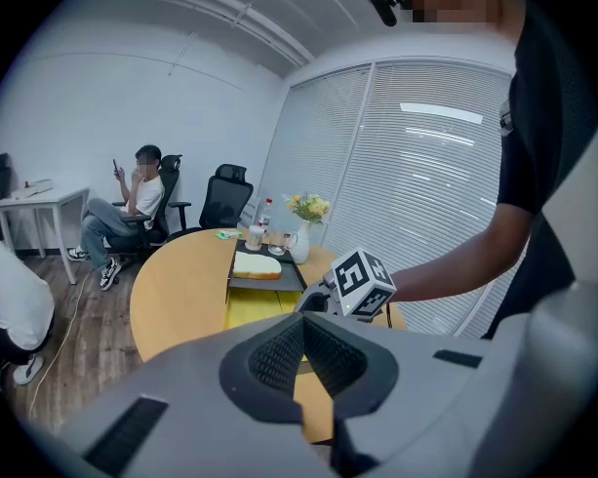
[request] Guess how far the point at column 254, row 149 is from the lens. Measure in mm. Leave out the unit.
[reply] 1599
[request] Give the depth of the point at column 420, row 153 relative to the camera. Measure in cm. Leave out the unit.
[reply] 65.0
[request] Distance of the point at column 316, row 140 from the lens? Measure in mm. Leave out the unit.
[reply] 1164
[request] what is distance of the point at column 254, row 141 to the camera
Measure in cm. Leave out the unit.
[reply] 155.9
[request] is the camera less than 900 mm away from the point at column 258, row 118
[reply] no
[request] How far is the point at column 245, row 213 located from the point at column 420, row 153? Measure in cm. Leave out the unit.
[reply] 192.9
